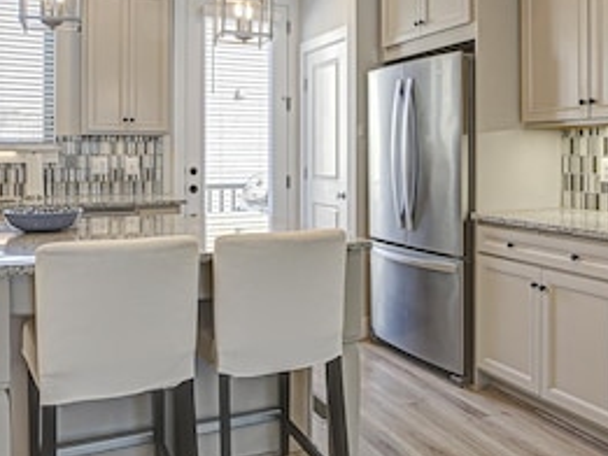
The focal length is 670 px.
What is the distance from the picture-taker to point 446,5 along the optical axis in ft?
11.6

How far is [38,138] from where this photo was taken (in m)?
4.49

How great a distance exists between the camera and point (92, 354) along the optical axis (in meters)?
1.88

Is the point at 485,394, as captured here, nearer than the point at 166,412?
No

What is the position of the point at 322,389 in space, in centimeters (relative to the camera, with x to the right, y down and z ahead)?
(9, 80, 351)

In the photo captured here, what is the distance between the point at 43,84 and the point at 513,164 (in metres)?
3.13

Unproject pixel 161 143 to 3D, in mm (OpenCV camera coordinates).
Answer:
(-1043, -638, 4820)

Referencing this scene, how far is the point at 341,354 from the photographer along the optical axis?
2279mm

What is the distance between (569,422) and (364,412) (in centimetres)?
91

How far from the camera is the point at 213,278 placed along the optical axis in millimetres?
2200

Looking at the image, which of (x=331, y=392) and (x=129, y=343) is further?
(x=331, y=392)

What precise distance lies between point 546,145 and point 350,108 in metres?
1.23

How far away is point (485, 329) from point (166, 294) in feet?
6.66

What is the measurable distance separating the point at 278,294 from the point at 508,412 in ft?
5.61

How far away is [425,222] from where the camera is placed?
3.67 metres

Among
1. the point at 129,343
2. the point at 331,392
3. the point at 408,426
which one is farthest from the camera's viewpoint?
the point at 408,426

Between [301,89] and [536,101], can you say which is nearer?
[536,101]

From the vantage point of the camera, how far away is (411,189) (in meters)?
3.73

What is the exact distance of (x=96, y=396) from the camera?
1.93 metres

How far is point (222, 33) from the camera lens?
248 cm

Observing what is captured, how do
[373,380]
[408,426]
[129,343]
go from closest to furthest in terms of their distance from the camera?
[129,343], [408,426], [373,380]

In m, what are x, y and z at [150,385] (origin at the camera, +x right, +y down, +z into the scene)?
(-0.45, 0.44, 1.99)

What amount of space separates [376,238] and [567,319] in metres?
1.40
